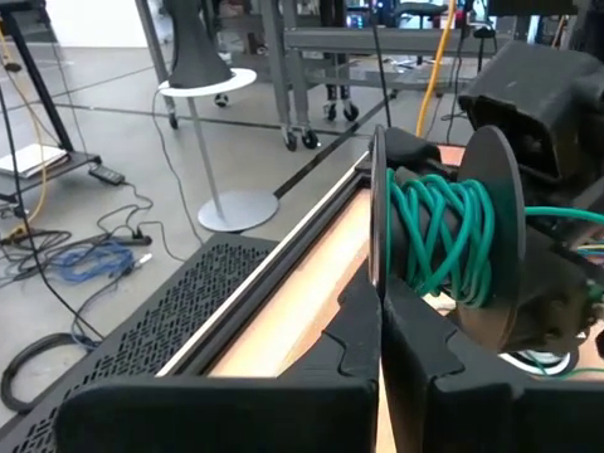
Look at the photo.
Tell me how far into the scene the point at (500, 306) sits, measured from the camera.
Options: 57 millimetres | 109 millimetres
109 millimetres
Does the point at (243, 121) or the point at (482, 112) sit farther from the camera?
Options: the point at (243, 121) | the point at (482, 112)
the point at (243, 121)
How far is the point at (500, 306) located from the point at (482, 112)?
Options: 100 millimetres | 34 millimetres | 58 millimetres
100 millimetres
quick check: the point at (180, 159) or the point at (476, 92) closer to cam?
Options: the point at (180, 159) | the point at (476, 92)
the point at (476, 92)
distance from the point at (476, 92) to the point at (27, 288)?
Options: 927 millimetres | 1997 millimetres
1997 millimetres
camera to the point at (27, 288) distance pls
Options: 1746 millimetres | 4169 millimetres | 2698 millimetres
1746 millimetres
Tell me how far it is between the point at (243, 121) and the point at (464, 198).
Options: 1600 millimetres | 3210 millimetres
3210 millimetres
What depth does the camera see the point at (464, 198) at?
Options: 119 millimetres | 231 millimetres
119 millimetres
